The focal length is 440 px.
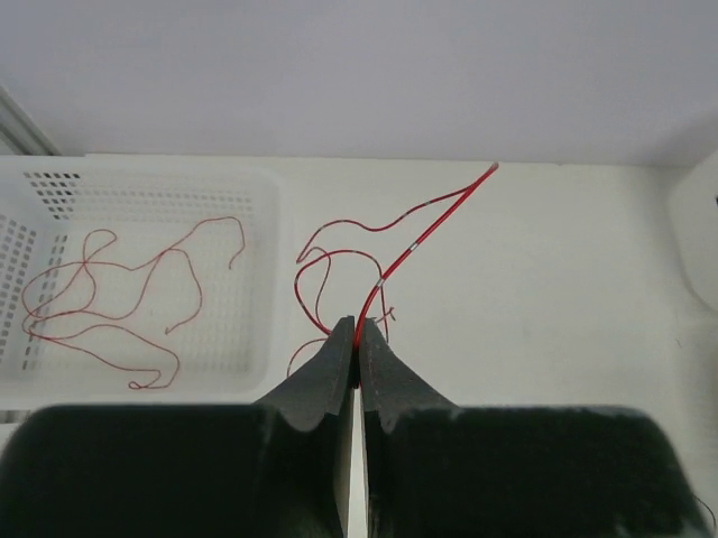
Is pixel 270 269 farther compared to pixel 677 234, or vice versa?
pixel 677 234

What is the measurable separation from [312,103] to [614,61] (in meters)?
0.35

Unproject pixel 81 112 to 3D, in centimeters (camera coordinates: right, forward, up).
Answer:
(-31.7, 53.4, 20.2)

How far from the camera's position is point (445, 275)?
58.2 cm

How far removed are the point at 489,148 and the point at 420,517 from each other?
0.66m

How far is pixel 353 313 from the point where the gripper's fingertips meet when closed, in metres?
0.41

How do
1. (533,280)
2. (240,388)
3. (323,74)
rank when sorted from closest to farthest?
1. (240,388)
2. (323,74)
3. (533,280)

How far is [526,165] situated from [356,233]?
293 mm

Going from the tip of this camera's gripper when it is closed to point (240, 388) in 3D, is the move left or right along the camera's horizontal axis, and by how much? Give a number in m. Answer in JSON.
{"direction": "left", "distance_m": 0.103}

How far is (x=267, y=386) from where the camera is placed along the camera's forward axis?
1.373ft

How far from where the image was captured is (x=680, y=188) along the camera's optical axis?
632 millimetres

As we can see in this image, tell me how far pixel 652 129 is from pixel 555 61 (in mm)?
229

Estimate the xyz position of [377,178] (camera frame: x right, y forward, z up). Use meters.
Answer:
(0.047, 0.629, 0.144)

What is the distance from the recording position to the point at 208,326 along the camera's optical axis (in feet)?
1.76

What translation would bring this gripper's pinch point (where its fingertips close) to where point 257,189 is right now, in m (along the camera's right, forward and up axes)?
(-0.100, 0.365, 0.121)

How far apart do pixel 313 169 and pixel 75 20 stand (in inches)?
12.10

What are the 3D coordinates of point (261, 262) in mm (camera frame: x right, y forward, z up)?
(-104, 556, 21)

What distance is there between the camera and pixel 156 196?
1.752ft

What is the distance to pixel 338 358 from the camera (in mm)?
104

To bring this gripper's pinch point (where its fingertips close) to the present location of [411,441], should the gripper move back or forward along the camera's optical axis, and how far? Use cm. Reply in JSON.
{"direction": "back", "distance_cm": 11.8}

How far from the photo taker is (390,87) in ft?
1.68

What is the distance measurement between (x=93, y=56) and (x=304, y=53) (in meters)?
0.22

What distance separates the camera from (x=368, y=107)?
1.772ft

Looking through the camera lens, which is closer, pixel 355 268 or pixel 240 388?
pixel 240 388

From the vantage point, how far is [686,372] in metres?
0.56

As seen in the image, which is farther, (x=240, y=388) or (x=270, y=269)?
(x=270, y=269)

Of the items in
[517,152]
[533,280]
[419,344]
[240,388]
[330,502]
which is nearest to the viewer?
[330,502]
